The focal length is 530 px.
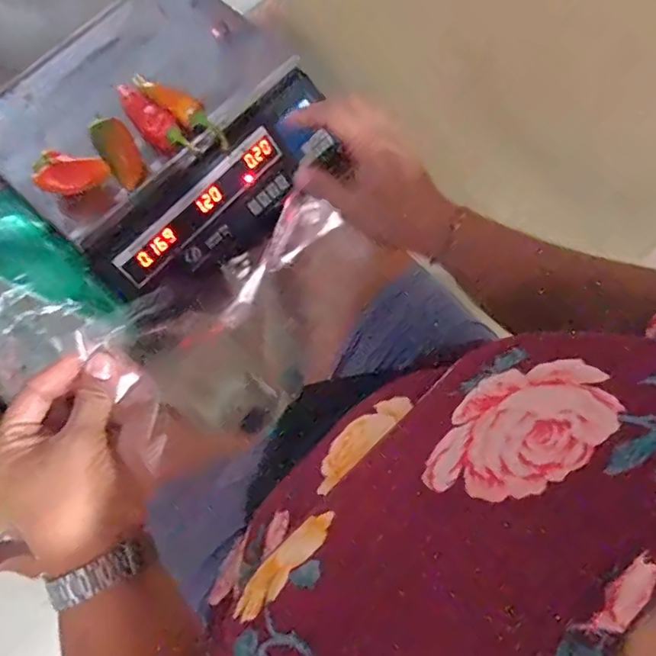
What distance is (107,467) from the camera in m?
0.284

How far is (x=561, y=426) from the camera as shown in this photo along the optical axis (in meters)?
0.217

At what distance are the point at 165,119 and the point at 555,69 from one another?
402 millimetres

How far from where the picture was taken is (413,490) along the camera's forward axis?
0.227 metres

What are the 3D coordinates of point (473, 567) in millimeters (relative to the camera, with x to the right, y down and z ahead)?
(53, 87, 191)

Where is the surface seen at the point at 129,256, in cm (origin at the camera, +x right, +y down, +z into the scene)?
(-22.1, -7.9, 58.6)

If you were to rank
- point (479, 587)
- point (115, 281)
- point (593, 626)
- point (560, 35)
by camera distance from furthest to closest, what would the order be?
point (115, 281)
point (560, 35)
point (479, 587)
point (593, 626)

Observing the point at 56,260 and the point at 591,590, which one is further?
the point at 56,260

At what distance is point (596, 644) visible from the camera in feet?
0.509

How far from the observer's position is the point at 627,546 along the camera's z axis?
17.1 cm

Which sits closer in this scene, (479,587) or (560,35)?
(479,587)

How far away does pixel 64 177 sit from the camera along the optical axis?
54.2 cm

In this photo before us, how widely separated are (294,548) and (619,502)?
0.139 metres

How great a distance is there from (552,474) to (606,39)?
1.417 ft

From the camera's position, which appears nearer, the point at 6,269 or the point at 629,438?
the point at 629,438

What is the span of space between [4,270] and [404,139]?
0.524 metres

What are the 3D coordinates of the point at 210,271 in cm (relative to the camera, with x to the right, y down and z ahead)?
(-14.0, -6.7, 63.0)

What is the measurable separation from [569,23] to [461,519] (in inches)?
18.45

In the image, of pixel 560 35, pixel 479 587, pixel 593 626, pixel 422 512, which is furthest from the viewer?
pixel 560 35

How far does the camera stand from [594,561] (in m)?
0.173

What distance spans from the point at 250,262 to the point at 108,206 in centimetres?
23.9

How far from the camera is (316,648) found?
19.7 centimetres

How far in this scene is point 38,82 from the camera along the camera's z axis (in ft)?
1.994
